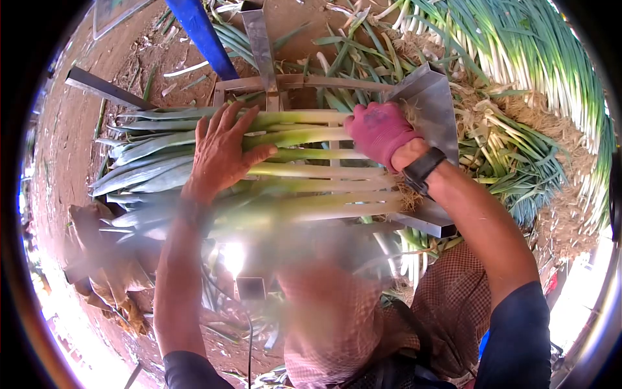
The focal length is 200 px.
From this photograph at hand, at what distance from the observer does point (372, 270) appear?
695mm

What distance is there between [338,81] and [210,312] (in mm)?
968

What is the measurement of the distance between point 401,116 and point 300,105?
1.606 feet

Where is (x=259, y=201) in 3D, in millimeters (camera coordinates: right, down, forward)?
(-115, 7, 338)

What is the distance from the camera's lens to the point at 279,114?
0.351 metres

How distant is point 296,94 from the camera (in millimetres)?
626

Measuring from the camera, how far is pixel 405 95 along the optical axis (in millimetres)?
352

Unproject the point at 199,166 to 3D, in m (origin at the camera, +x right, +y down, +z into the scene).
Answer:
(-0.174, -0.043, 0.234)

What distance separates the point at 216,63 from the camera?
1.101 ft

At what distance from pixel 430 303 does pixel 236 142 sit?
547 mm

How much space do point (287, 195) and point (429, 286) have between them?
0.439m

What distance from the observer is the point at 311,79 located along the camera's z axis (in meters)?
0.363

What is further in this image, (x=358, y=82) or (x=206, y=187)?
(x=358, y=82)

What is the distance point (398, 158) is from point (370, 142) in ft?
0.151

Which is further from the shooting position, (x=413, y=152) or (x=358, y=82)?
(x=358, y=82)

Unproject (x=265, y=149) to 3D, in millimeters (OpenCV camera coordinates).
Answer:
(-91, -73, 290)

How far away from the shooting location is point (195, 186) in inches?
8.67

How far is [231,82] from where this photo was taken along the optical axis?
33.3cm

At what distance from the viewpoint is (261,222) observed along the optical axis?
345 mm

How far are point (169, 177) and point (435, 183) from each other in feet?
1.352
